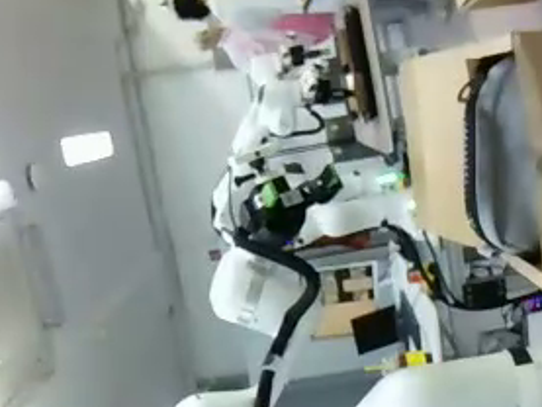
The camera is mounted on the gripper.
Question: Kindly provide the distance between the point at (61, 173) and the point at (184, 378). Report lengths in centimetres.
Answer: roughly 251.4 centimetres

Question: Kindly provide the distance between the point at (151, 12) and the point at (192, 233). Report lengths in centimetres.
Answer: roughly 196.3 centimetres

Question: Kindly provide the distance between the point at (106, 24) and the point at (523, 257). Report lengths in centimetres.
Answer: roughly 525.2 centimetres

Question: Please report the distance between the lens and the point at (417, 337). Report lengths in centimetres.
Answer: roughly 281.7 centimetres

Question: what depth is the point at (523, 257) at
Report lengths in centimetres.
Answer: roughly 73.0 centimetres

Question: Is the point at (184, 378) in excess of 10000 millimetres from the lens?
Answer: nope

